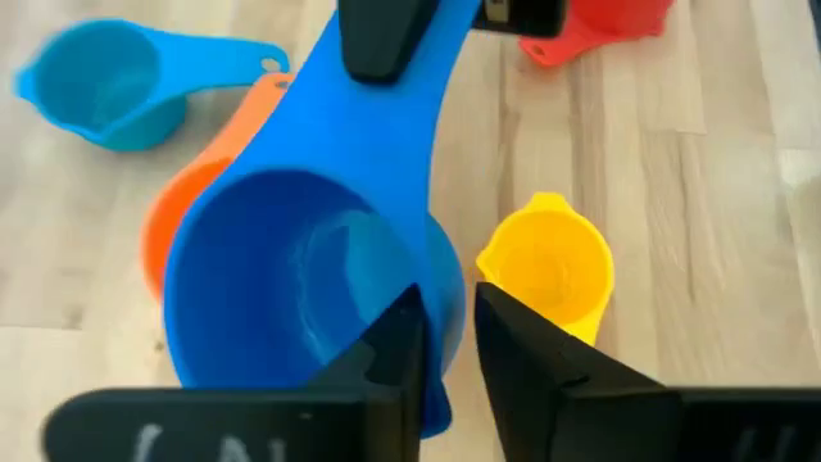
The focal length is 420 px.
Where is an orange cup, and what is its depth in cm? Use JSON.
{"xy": [200, 172], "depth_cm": 19.7}
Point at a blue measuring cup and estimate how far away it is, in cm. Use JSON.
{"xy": [107, 82], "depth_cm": 25.5}
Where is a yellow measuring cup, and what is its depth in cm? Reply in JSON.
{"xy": [545, 258], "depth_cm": 24.9}
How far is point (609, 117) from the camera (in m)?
0.280
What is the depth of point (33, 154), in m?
0.258
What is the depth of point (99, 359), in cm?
22.7
